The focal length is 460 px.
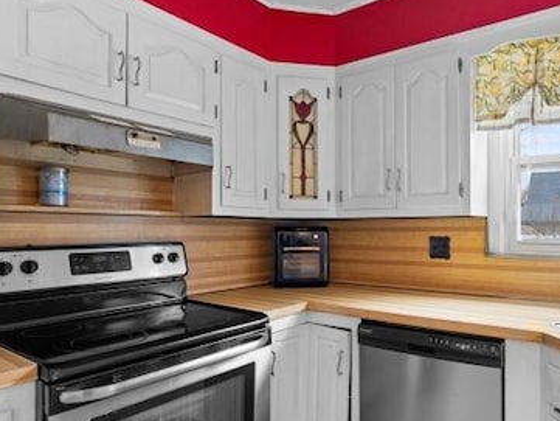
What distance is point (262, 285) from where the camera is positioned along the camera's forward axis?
8.92 ft

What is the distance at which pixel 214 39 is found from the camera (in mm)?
2247

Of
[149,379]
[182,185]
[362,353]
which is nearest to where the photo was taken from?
[149,379]

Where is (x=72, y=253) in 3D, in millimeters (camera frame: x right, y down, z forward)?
(-780, 170, 1924)

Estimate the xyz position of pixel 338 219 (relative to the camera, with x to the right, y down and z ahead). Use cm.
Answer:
(37, 6, 273)

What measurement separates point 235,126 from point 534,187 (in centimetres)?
149

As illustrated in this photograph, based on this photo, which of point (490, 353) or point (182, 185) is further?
point (182, 185)

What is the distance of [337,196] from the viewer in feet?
8.23

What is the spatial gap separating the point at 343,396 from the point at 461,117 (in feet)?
4.57

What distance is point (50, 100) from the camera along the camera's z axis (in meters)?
1.69

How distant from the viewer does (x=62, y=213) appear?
6.47ft

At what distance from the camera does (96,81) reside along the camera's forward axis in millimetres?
1806

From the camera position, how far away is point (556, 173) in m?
1.98

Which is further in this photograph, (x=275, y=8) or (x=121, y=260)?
(x=275, y=8)

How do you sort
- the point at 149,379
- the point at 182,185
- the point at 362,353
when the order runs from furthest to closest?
the point at 182,185
the point at 362,353
the point at 149,379

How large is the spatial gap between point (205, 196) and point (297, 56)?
987 millimetres

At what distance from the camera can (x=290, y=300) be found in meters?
2.15

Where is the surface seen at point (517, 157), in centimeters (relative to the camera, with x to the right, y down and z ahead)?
(116, -26, 207)

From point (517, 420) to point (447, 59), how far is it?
159 cm

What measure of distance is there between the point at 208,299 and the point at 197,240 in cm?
32

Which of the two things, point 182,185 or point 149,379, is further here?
point 182,185

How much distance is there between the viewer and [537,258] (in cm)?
194

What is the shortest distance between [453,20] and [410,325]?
4.82 ft
